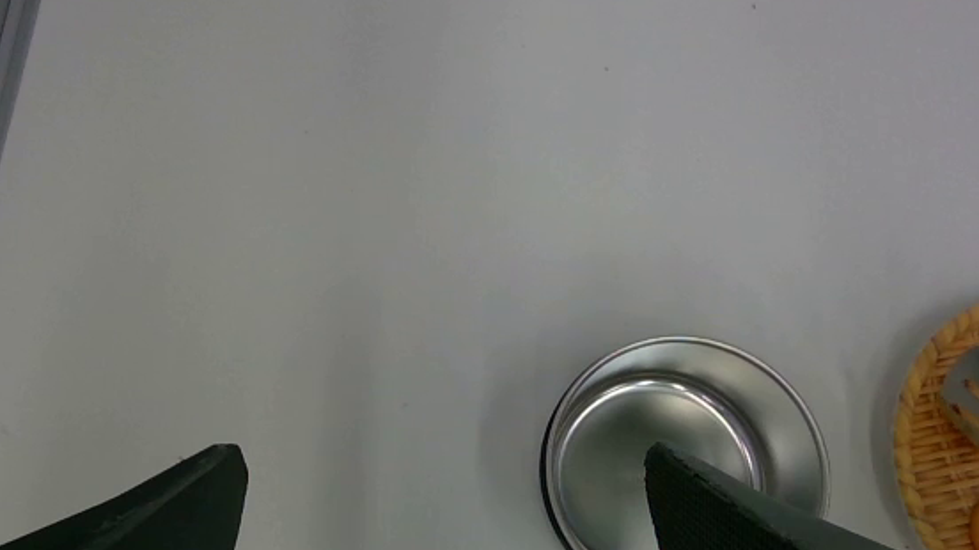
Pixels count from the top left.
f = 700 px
Should the TCP slide left or right to align with the woven disc?
Right.
Should the TCP slide left or right to align with the round shiny steel bowl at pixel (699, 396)?
Right.
please estimate depth for the woven disc
Approximately 327 millimetres.
Project the fingertip-to-round shiny steel bowl vector onto the approach axis: how long is it?
Approximately 135 millimetres.
